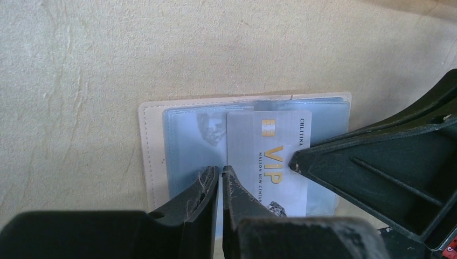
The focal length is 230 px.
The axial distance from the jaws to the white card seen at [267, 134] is 2.4 centimeters.
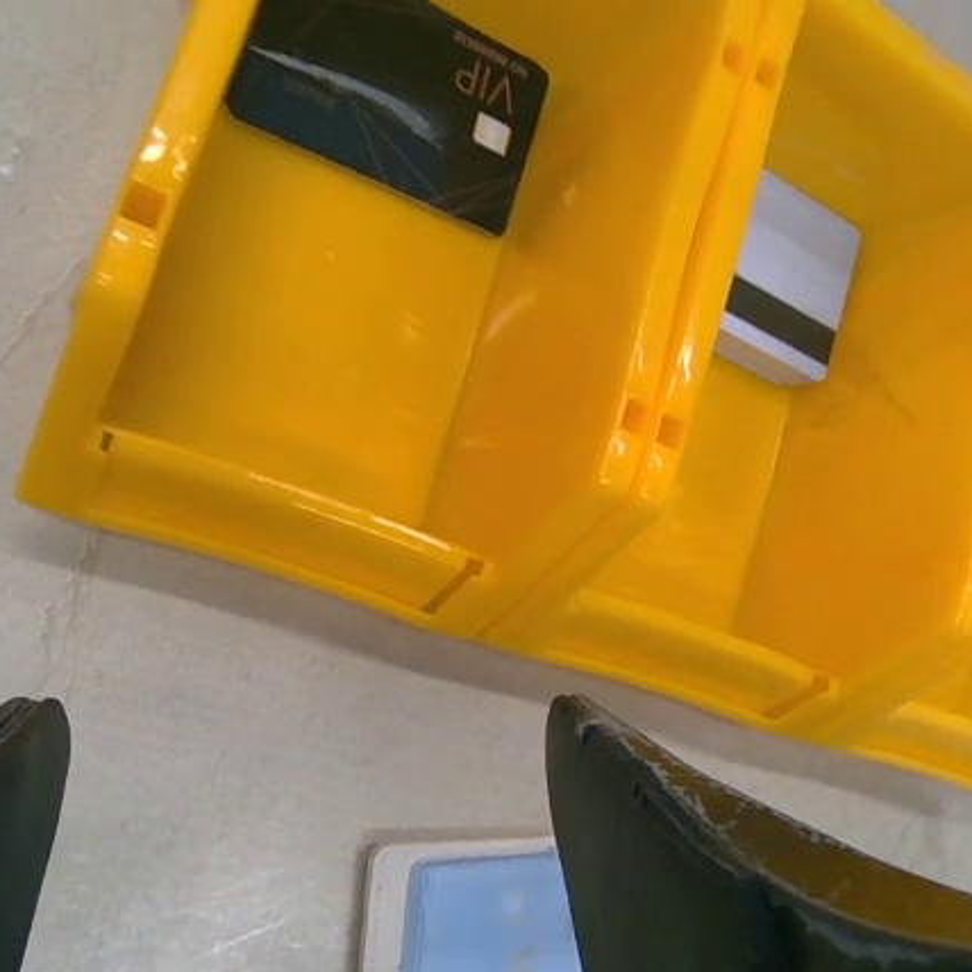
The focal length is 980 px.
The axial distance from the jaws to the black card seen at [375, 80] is 19.2 centimeters.
